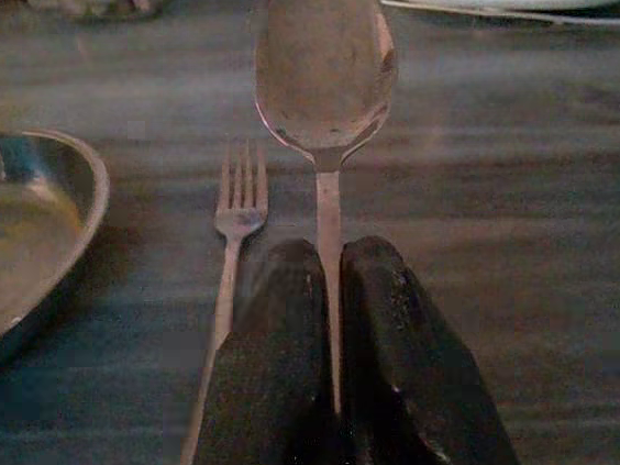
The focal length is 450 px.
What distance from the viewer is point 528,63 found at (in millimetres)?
287

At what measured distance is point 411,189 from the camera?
197 mm

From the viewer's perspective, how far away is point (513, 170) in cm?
20.3

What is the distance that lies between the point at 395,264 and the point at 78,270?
0.13 metres

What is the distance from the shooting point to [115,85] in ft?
1.02

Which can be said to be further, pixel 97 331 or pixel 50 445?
pixel 97 331

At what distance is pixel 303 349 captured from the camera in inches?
2.51

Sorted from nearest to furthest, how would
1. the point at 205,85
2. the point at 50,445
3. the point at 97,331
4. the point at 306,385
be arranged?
1. the point at 306,385
2. the point at 50,445
3. the point at 97,331
4. the point at 205,85

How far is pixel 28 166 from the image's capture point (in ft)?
0.65

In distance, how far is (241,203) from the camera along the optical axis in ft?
0.64

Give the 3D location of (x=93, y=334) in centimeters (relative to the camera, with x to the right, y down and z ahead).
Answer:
(-7.4, 3.5, 14.9)

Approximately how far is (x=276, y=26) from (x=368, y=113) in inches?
1.42

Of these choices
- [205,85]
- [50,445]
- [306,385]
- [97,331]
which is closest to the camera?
[306,385]

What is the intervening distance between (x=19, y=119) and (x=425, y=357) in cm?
30.7

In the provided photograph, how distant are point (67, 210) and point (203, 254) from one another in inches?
2.66

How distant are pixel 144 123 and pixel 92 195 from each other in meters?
0.10

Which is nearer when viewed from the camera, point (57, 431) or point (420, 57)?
point (57, 431)

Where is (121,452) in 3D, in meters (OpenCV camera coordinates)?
(-0.052, 0.061, 0.120)

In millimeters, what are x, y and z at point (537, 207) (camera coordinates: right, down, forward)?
(93, -10, 183)

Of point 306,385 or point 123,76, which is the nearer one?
point 306,385

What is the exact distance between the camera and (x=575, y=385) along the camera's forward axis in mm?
126

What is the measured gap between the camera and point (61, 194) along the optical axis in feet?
0.64
